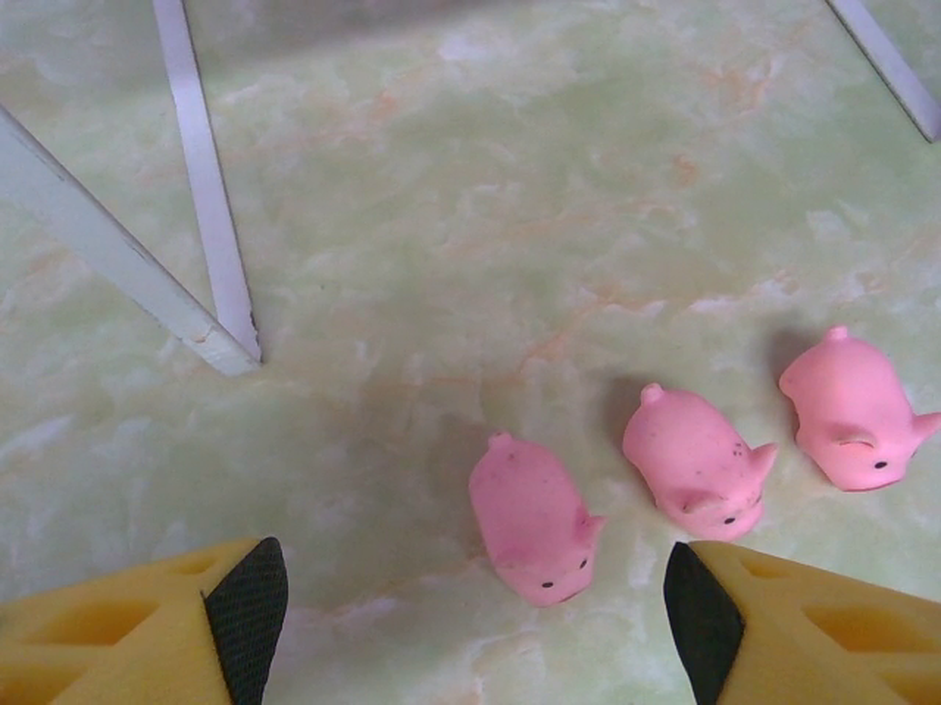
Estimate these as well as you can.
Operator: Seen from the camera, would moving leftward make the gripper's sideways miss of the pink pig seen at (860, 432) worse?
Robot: yes
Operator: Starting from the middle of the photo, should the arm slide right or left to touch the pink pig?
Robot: right
